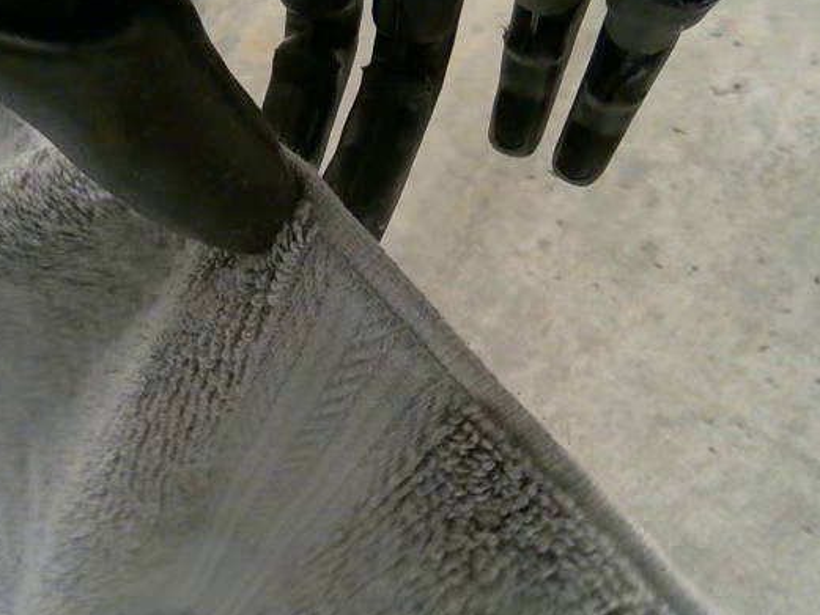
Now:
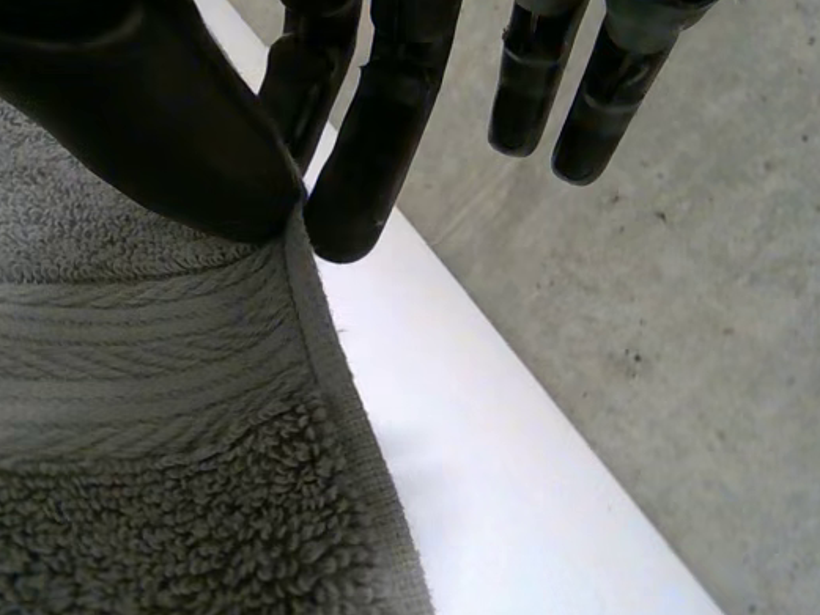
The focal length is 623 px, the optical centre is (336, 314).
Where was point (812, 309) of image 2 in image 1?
[579, 445]
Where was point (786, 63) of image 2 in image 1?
[519, 287]
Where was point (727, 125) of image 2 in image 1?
[497, 329]
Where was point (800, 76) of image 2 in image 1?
[529, 294]
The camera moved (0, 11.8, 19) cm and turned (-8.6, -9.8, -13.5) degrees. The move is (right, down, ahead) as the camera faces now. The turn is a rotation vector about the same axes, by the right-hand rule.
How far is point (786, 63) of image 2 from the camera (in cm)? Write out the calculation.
Same point in image 1: (519, 287)
Lens distortion: small
With the camera's turn undone = (519, 287) rotated by (8.6, 9.8, 13.5) degrees = (658, 248)
Disparity in y = 248 - 63 = 185 px
Pixels from centre = 248 - 314 = -66 px
Depth = (focal length * move down - pixels from centre * move ahead) / disparity = (623 * 11.8 - (-66) * 19) / 185 = (7351.4 - (-1254)) / 185 = 8605.4 / 185 = 46.5 cm
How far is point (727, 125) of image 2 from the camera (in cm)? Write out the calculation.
Same point in image 1: (497, 329)
Lens distortion: small
With the camera's turn undone = (497, 329) rotated by (8.6, 9.8, 13.5) degrees = (620, 287)
Disparity in y = 287 - 125 = 162 px
Pixels from centre = 287 - 314 = -27 px
Depth = (focal length * move down - pixels from centre * move ahead) / disparity = (623 * 11.8 - (-27) * 19) / 162 = (7351.4 - (-513)) / 162 = 7864.4 / 162 = 48.5 cm
